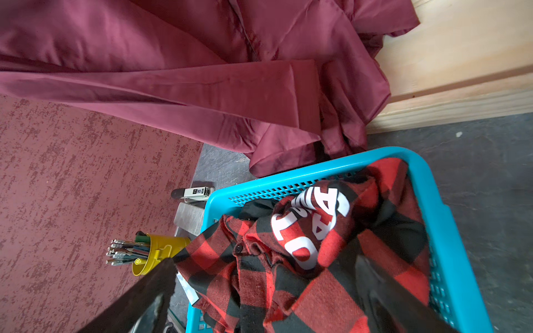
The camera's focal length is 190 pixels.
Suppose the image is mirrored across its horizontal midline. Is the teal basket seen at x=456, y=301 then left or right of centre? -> right
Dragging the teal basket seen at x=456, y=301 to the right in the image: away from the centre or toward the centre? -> away from the centre
